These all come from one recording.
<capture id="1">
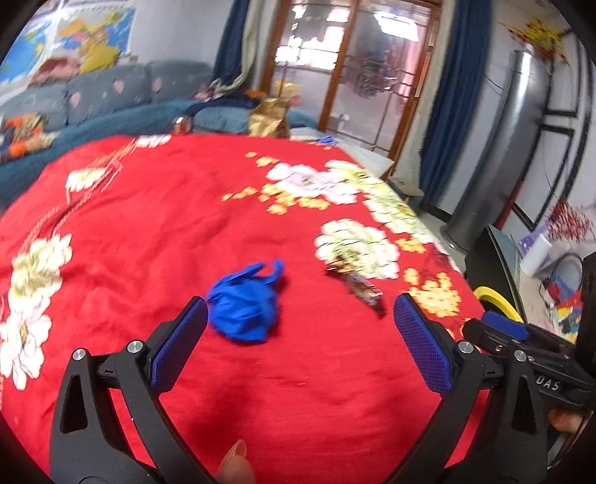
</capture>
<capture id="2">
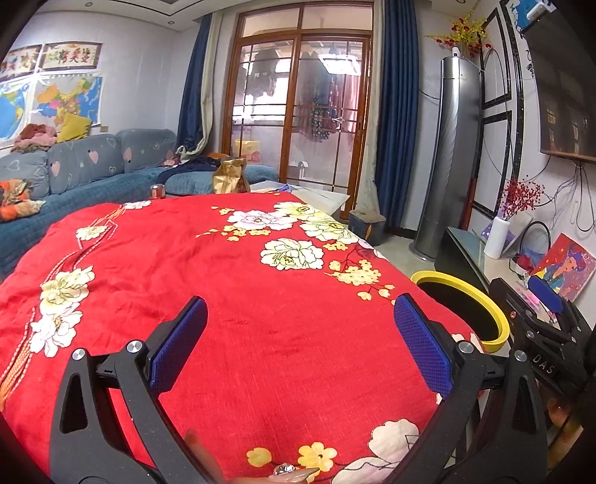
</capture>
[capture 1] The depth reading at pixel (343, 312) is 202 mm.
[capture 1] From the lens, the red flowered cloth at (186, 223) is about 239 mm away.
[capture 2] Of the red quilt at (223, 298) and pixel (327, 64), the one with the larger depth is pixel (327, 64).
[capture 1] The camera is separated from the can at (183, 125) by 613 mm.
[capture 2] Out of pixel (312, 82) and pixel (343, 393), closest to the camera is pixel (343, 393).
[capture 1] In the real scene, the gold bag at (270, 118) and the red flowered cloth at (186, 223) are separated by 774 mm, point to point.
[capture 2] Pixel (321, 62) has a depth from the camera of 2033 mm.
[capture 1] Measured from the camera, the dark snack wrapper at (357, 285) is 219 mm away.
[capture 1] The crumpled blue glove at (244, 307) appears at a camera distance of 161 mm.
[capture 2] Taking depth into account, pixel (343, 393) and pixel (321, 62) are 2822 mm apart.
